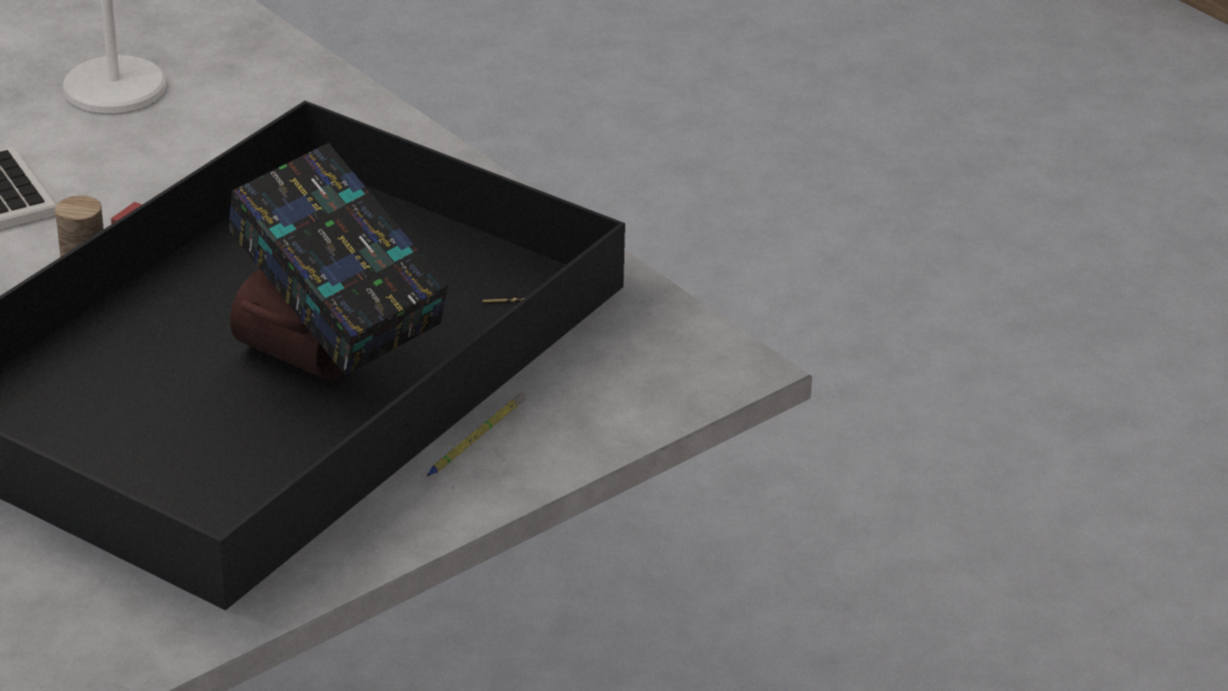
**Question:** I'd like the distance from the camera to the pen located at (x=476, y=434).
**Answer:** approx. 254 cm

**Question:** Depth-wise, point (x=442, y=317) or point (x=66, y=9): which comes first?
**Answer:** point (x=442, y=317)

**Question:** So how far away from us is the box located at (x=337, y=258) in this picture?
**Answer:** approx. 253 cm

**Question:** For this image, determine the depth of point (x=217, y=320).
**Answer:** approx. 269 cm

